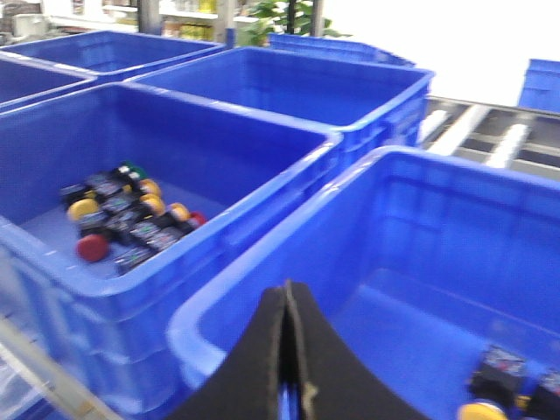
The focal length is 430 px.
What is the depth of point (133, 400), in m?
0.343
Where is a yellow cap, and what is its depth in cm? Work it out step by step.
Position in the image: (86, 206)
Edges: (68, 214), (95, 202)
Size in pixels = √((95 − 68)² + (214 − 202)²) = 30 px
Actual size ≈ 4.0 cm
Distance = focal length × actual size ÷ size in pixels = 430 × 4.0 ÷ 30 = 57.3 cm
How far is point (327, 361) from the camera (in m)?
0.077
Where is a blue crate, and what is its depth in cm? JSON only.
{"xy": [109, 56], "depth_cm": 113.0}
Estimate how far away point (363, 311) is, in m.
0.473
